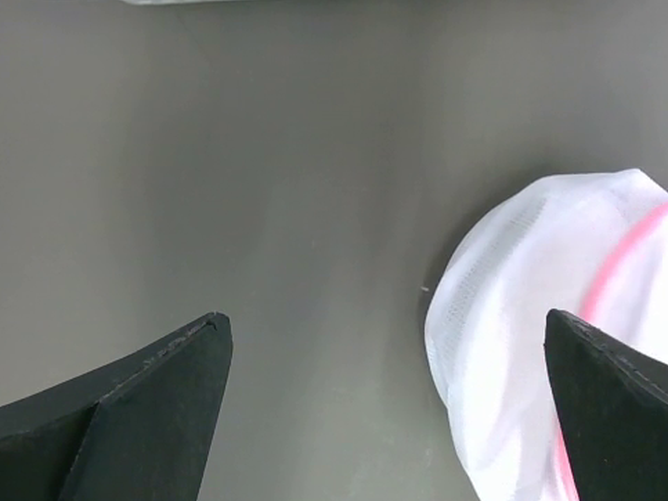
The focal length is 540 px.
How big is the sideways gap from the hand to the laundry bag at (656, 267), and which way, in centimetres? Around 10.6 centimetres to the right.
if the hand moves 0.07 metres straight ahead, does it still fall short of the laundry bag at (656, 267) No.
